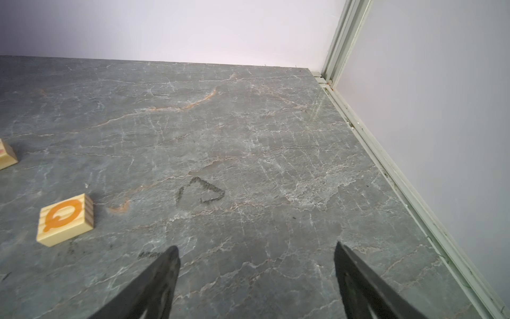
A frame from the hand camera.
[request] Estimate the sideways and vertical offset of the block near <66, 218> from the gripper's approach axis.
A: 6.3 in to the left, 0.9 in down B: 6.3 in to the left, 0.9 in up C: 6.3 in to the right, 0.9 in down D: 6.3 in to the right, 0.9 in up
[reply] A
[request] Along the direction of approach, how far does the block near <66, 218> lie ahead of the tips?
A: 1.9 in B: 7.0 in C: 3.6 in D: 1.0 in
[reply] A
